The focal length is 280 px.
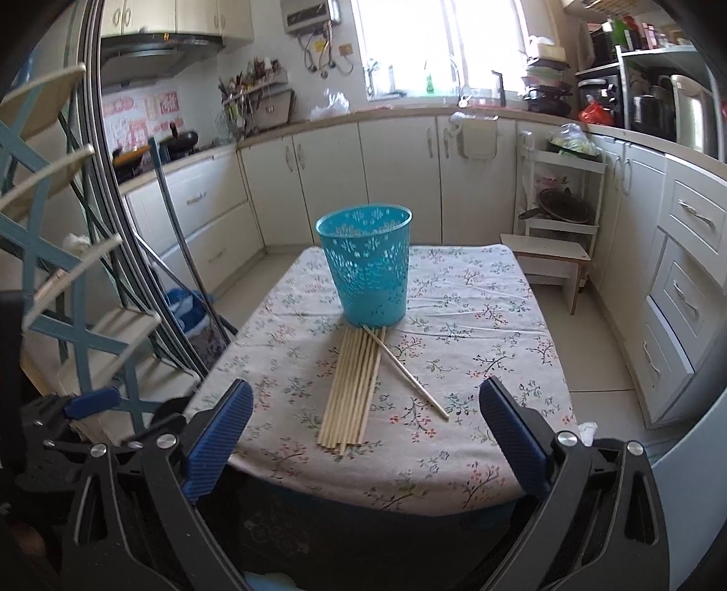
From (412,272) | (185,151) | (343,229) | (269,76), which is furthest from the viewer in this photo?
(269,76)

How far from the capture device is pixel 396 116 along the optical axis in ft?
3.568

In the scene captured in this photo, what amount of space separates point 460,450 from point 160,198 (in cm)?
140.1

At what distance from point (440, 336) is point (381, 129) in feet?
3.792

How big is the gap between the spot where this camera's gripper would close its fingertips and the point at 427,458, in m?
0.177

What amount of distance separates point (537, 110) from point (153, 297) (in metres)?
1.876

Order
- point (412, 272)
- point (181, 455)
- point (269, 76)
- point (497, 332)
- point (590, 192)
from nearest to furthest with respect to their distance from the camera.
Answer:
point (181, 455), point (497, 332), point (412, 272), point (590, 192), point (269, 76)

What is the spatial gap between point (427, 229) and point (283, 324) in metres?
1.138

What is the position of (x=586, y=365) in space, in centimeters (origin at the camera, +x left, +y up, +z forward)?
(-77.1, -21.3, 73.1)

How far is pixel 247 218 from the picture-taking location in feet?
5.328

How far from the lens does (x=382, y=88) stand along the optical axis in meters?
1.396

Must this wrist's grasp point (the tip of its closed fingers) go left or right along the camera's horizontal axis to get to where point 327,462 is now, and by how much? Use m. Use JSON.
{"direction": "left", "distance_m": 0.041}

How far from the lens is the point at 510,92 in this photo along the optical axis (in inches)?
45.82

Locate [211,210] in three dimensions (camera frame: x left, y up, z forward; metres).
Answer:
(0.854, 0.522, 1.322)

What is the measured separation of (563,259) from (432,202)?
0.705m

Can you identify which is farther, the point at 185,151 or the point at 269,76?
the point at 269,76

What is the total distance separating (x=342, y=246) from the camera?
0.341m

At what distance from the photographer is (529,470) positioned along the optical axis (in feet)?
0.215

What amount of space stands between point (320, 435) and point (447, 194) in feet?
4.128

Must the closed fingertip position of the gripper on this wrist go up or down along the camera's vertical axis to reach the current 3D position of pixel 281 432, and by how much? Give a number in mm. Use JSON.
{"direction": "down", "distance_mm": 112}

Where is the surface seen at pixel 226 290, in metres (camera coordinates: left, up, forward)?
(0.784, 0.079, 1.437)

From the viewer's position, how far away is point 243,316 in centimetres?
123.8

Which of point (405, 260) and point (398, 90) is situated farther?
point (398, 90)

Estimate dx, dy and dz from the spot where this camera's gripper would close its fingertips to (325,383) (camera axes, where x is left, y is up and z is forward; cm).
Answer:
(5.4, -6.6, 22.1)

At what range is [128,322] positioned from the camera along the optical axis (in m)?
0.410

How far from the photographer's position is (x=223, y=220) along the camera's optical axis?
1.421 metres

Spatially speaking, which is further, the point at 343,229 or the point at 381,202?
the point at 381,202
